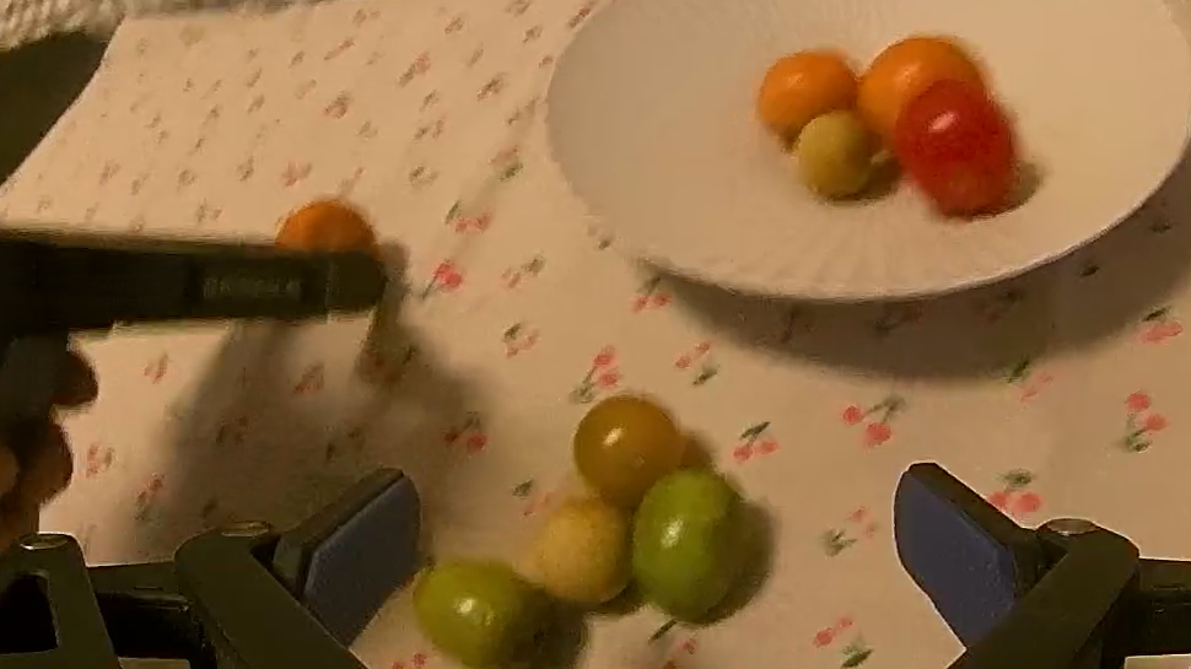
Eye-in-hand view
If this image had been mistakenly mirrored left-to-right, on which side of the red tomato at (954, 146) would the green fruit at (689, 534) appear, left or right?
Right
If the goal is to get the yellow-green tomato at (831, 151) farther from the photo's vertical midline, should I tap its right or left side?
Left
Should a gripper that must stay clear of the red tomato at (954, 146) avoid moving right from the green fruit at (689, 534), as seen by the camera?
Yes
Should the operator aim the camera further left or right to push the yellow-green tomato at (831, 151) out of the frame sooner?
Left
